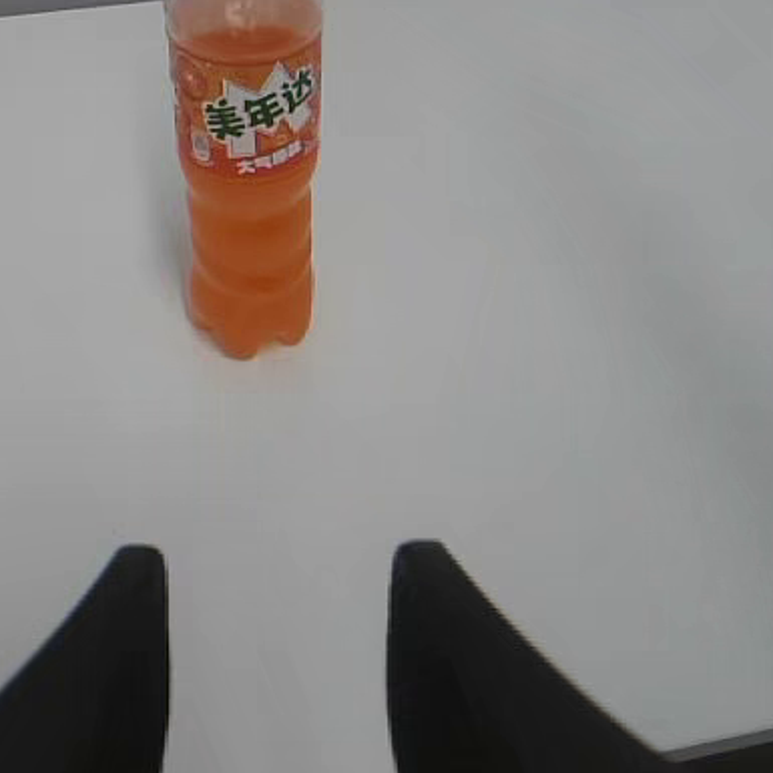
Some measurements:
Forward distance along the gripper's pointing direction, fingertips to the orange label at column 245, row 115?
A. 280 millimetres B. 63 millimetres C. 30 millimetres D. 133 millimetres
A. 280 millimetres
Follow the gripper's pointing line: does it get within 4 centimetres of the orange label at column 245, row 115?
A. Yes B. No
A. Yes
